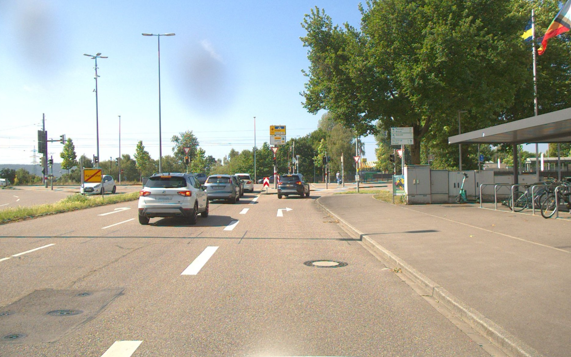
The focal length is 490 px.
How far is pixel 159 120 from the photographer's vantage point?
39488mm

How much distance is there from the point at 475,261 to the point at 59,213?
16.3 metres

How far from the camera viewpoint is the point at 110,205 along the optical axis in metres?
24.0

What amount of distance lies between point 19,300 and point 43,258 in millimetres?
3273

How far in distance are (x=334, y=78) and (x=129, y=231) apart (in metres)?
13.4

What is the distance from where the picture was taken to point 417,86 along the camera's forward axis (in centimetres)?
2033

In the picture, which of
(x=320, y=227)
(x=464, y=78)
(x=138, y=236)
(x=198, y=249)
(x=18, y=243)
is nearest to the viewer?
(x=198, y=249)

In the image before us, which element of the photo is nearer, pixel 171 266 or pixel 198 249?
pixel 171 266

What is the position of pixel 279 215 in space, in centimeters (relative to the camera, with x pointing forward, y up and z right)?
(1880, -134, -22)

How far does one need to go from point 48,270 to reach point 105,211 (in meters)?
13.3

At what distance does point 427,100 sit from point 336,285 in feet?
50.1

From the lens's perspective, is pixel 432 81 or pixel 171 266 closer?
pixel 171 266

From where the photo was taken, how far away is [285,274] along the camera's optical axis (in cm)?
769

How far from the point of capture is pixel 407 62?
2154cm

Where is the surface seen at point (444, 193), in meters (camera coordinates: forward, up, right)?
(21.09, -0.61, 6.88)

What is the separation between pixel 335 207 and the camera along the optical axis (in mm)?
21272

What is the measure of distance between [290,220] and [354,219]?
2304 millimetres

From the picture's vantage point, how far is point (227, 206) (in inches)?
947

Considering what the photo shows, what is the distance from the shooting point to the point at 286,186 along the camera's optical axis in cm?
3111

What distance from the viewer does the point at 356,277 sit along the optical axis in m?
7.44

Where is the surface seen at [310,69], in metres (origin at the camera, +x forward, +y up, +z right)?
(26.83, 5.69, 1.37)

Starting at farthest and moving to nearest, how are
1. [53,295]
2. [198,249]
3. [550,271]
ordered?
[198,249] > [550,271] > [53,295]

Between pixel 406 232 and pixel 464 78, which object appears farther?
pixel 464 78
